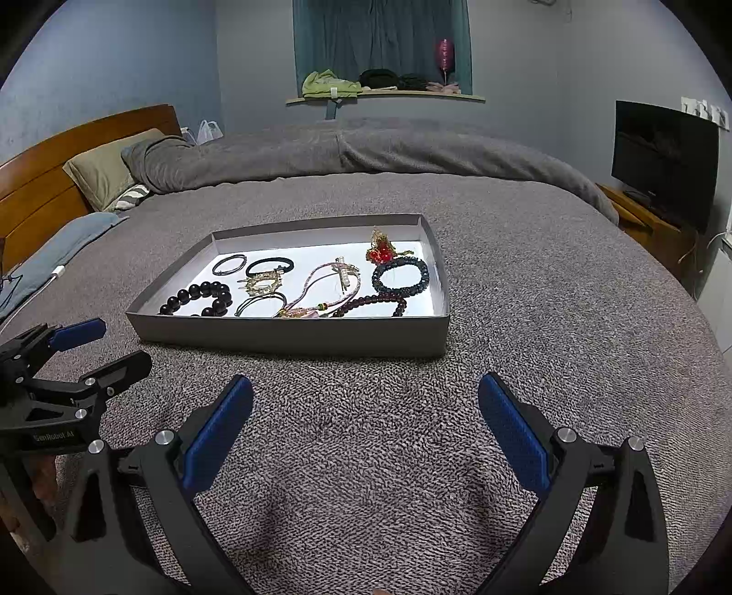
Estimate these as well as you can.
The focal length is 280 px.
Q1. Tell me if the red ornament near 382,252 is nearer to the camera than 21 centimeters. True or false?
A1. False

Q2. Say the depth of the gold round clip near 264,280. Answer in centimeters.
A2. 29.4 centimeters, roughly.

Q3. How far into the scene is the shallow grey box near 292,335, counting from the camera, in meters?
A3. That's 0.188 meters.

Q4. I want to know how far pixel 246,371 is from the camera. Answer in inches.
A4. I'd say 7.3 inches.

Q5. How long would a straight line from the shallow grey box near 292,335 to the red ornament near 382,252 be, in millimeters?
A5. Roughly 154 millimeters in a straight line.

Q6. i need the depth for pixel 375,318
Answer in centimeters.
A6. The depth is 17.3 centimeters.

